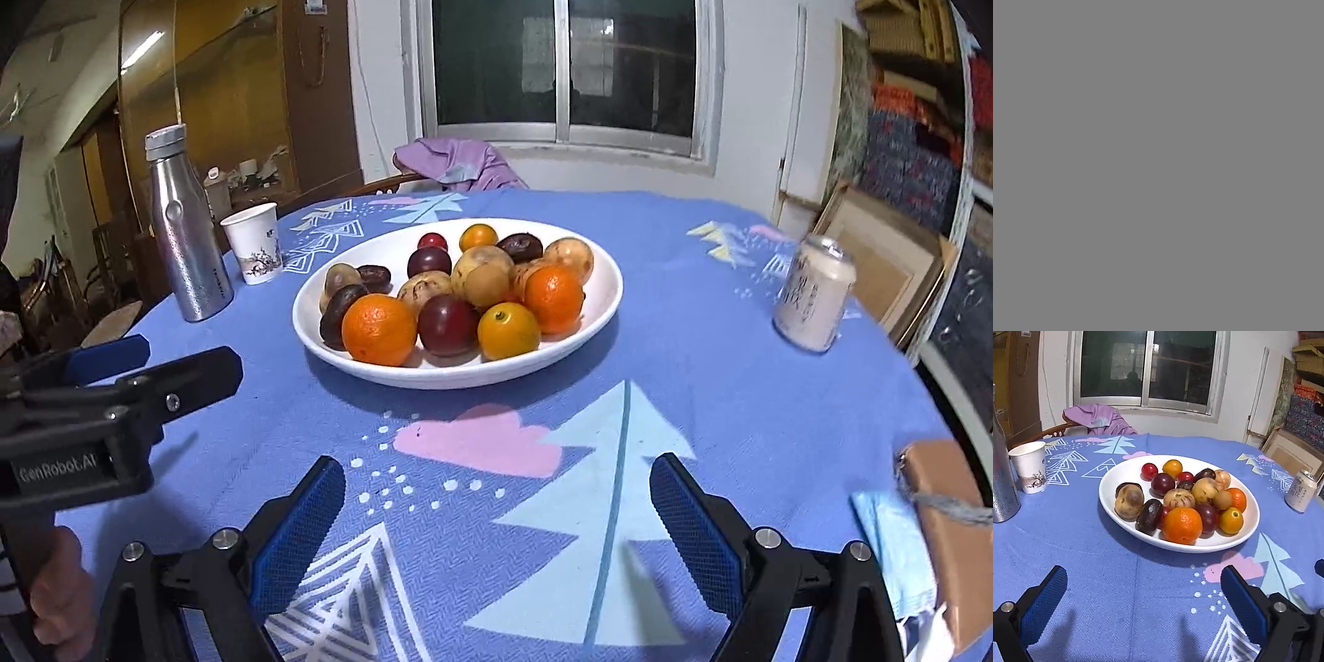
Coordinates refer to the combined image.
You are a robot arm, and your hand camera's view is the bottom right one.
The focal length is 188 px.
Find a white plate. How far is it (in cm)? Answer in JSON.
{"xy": [1115, 476], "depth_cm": 32.3}
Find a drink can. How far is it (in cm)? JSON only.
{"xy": [1302, 491], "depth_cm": 30.7}
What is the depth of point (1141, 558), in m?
0.224
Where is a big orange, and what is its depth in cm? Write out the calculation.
Position in the image: (1182, 524)
Edge pixels: (1161, 522), (1203, 528)
Apparent size = sqrt((1203 - 1161)**2 + (528 - 522)**2) = 42 px
Real size ~ 4.9 cm
Depth = focal length * real size / apparent size = 188 * 4.9 / 42 = 21.9 cm
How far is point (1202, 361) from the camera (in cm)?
106.8
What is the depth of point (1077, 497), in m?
0.309
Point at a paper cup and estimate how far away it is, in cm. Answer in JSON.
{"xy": [1030, 466], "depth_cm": 27.7}
